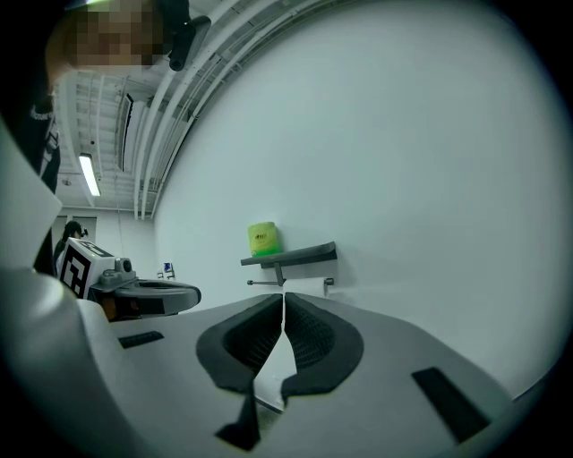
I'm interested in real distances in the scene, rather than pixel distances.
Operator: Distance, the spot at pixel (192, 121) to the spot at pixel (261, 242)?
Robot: around 167.7cm
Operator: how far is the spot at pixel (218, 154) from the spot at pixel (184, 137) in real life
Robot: around 132.5cm
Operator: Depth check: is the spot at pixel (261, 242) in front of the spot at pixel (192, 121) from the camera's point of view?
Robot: yes
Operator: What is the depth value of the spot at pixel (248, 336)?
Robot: around 6.0cm
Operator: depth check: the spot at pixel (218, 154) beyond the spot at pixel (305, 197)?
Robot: yes
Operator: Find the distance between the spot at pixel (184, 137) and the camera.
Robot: around 136.6cm
